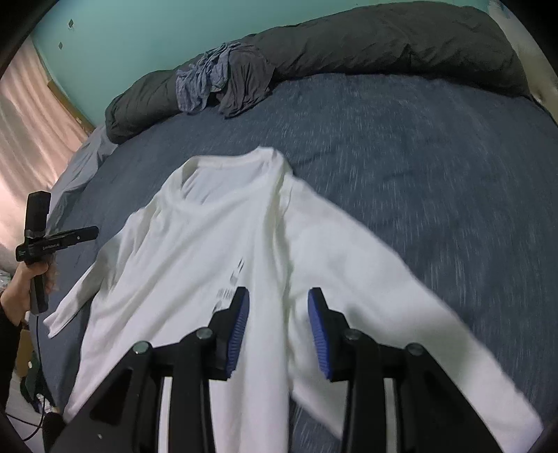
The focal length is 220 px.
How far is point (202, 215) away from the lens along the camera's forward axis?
297 millimetres

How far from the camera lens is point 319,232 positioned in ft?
0.699

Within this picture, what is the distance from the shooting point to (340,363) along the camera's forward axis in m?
0.067

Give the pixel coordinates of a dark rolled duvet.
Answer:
(384, 42)

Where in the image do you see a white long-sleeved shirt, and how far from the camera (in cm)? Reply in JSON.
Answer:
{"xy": [209, 244], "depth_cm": 26.1}

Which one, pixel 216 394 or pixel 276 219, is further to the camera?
pixel 276 219

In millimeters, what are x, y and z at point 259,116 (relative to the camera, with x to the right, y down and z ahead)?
(-43, -281, 433)

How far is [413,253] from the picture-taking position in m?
0.178

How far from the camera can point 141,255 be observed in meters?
0.296

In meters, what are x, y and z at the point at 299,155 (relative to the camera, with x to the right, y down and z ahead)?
(0.032, -0.129, 0.310)

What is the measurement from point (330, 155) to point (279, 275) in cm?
19.3

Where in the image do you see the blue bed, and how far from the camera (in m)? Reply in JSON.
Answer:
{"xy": [436, 157], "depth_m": 0.226}

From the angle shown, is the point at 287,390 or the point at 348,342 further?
the point at 287,390

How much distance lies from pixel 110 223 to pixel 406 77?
33.88 inches

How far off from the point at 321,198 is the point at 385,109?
0.268 metres

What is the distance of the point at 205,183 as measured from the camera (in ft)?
1.114

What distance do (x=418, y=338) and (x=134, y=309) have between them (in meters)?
0.346

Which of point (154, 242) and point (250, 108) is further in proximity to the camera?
point (250, 108)

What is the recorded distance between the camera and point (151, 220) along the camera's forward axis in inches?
13.06

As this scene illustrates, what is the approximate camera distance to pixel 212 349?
0.072m
